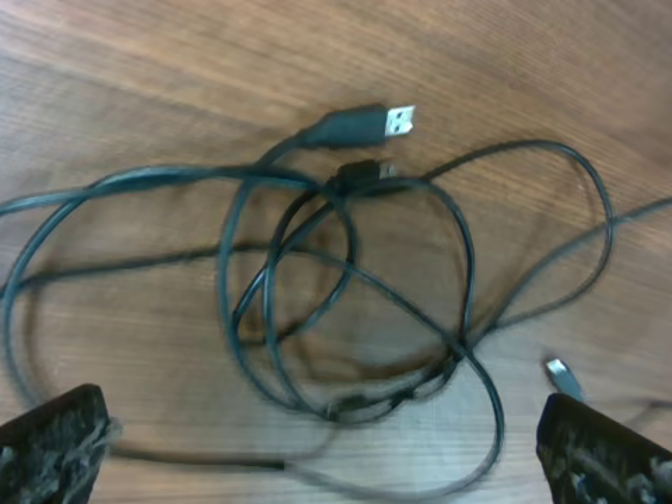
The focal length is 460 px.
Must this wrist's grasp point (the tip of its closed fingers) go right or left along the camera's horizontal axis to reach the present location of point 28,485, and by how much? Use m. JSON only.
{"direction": "left", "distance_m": 0.047}

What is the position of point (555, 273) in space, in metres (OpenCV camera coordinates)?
(0.123, 0.012, 0.256)

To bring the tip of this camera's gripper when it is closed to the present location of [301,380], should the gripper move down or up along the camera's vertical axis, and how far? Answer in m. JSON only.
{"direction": "down", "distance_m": 0.023}

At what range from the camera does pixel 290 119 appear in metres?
0.18

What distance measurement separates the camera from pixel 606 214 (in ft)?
0.87

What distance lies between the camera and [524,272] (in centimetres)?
24.6

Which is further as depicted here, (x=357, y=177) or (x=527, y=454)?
(x=527, y=454)

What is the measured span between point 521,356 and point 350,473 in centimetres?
11.6

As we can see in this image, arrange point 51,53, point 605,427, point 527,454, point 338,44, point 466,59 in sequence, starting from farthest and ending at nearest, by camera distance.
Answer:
point 527,454 → point 466,59 → point 338,44 → point 51,53 → point 605,427

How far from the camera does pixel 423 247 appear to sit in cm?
21.5

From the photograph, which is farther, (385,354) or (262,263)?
(385,354)

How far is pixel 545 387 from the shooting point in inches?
10.73

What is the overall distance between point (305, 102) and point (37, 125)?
9.3 cm

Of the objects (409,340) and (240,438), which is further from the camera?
(409,340)

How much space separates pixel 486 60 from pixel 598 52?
0.07 metres

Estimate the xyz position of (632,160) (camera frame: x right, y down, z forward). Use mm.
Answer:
(172, -53, 263)

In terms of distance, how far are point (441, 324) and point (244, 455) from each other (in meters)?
0.11

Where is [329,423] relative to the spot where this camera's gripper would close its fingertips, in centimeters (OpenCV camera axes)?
(-0.1, 4.7, 11.8)

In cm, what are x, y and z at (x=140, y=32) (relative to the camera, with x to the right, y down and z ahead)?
(-6.5, -7.3, 15.0)

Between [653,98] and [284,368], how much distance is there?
0.26 metres

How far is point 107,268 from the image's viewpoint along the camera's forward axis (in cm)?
16.1

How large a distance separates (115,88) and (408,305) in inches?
5.95

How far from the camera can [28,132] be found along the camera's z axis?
0.14 meters

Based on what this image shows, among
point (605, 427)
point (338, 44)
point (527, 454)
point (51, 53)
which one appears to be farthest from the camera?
point (527, 454)

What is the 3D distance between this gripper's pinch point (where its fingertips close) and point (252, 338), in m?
0.10

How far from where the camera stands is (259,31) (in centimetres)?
16.6

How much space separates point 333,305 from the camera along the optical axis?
0.20 meters
